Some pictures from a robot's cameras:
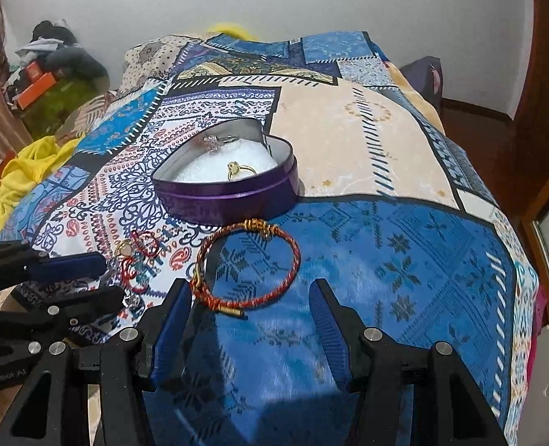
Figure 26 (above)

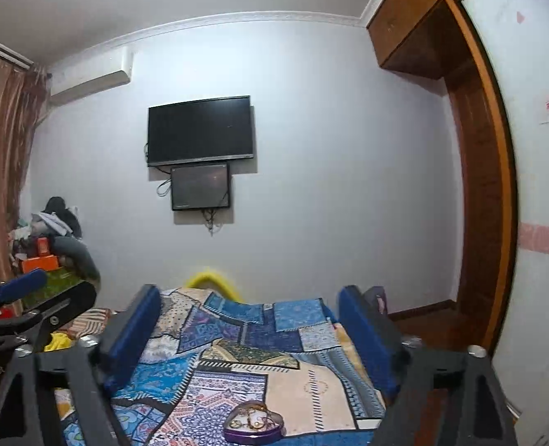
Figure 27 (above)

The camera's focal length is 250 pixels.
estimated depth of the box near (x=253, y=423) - 33.5 cm
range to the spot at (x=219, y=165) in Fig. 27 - 157.3 cm
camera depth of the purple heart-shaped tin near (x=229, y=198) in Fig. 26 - 14.9 cm
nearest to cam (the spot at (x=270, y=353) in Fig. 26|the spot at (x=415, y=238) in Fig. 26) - the spot at (x=270, y=353) in Fig. 26
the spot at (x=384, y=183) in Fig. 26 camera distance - 17.0 cm
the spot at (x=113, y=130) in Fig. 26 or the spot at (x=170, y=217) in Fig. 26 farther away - the spot at (x=113, y=130) in Fig. 26
